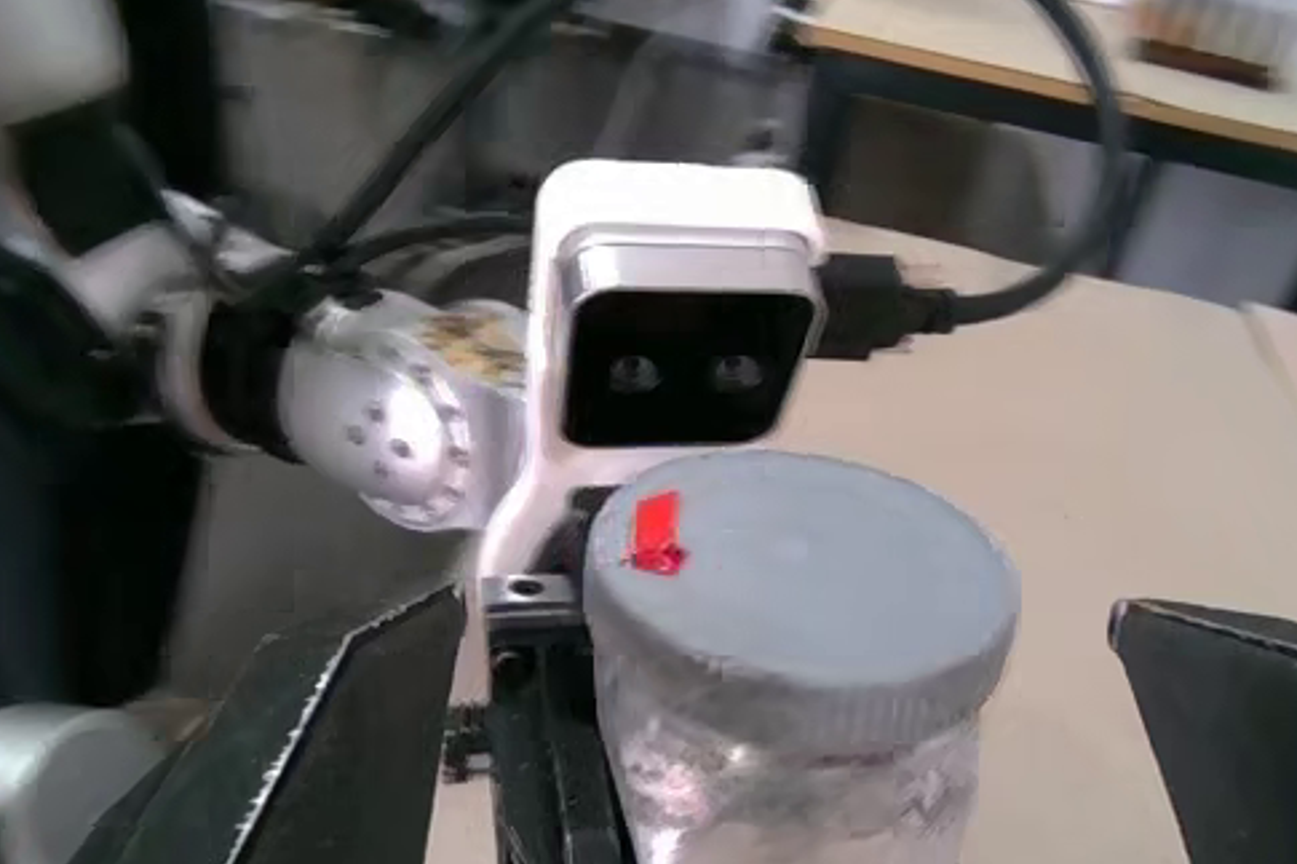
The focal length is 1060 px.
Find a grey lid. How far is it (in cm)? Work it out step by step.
Pixel: (838, 613)
Edges: (587, 572), (1011, 630)
Size in pixels = sqrt((1011 - 587)**2 + (630 - 572)**2) = 428 px
Real size ~ 4.4 cm
Distance = focal length * real size / size in pixels = 1060 * 4.4 / 428 = 10.9 cm
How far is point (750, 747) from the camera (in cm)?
10.4
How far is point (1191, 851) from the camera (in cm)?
9.2
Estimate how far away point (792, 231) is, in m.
0.17
